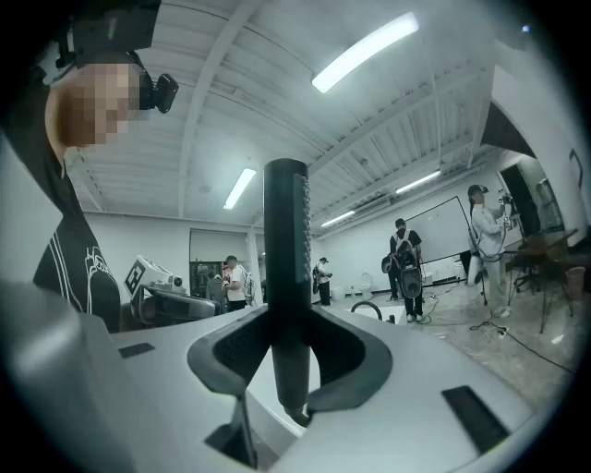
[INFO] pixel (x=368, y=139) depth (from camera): 6 feet
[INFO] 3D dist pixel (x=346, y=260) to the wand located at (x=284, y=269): 17 feet
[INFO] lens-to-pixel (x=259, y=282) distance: 12 feet
